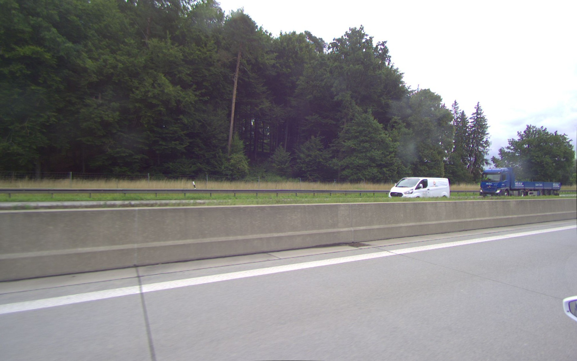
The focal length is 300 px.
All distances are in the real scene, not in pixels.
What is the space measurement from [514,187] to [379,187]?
55.8ft

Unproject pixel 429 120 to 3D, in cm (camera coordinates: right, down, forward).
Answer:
(2631, -1137, 5608)

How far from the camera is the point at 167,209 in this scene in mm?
5544

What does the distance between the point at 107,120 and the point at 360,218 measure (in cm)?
3852

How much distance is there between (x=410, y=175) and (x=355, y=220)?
50709 millimetres

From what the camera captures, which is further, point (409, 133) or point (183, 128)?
point (409, 133)

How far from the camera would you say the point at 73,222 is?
483 cm

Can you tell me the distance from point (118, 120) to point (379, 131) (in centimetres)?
4003

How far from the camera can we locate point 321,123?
60273 mm

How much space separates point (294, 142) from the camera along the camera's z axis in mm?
71049

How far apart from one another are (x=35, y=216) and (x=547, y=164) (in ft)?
316

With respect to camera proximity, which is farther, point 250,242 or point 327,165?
point 327,165

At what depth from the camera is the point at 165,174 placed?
45321mm

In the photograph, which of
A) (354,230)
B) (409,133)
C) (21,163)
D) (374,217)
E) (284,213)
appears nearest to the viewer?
(284,213)

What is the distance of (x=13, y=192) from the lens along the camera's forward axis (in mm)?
20193

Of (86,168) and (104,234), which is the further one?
(86,168)

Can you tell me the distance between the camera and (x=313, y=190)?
28.5 m

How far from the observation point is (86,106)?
35395 mm

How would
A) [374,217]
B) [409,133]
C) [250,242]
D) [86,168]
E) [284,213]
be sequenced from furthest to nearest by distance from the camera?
[409,133]
[86,168]
[374,217]
[284,213]
[250,242]

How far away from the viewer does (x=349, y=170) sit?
5024cm

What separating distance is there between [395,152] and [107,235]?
52.4 meters

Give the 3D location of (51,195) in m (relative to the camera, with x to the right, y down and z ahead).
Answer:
(-15.06, 0.77, 18.62)

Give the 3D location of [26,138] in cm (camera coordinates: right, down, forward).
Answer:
(-2986, -483, 3348)
